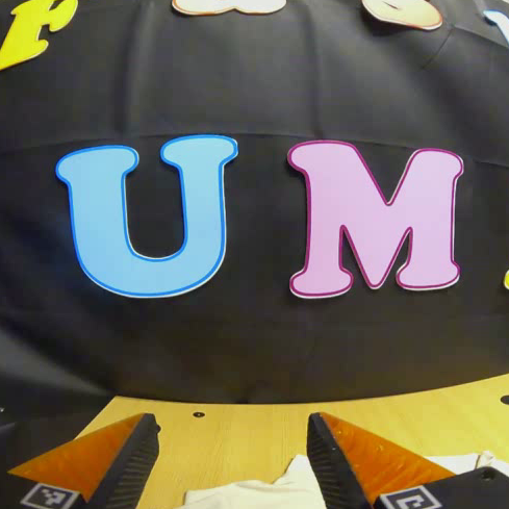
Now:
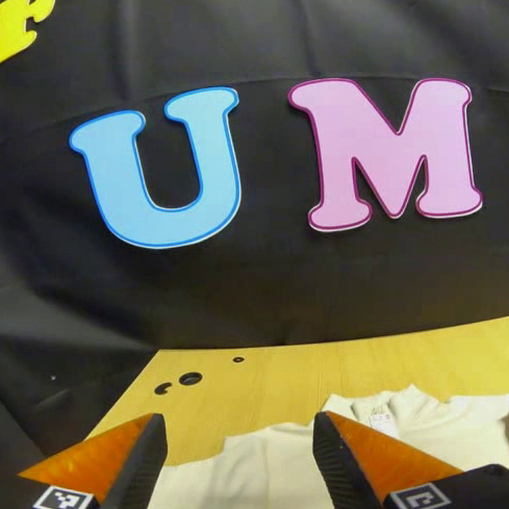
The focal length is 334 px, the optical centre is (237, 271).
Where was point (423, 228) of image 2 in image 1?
[399, 299]
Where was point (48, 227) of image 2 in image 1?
[17, 255]
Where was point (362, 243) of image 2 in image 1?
[339, 311]
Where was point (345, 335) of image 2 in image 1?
[308, 397]
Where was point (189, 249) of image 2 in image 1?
[163, 301]
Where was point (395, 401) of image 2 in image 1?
hidden
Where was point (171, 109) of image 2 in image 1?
[167, 152]
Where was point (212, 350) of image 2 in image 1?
[172, 402]
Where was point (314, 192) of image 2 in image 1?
[300, 257]
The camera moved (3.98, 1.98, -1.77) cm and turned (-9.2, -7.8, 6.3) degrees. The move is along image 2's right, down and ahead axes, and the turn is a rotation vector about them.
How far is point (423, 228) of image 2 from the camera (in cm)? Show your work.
Match in image 1: (399, 299)
Lens distortion: too large to triangulate
Depth by eye ~ 57.5 cm
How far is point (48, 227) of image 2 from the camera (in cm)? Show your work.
Match in image 1: (17, 255)
Lens distortion: too large to triangulate
Depth by eye ~ 65.2 cm
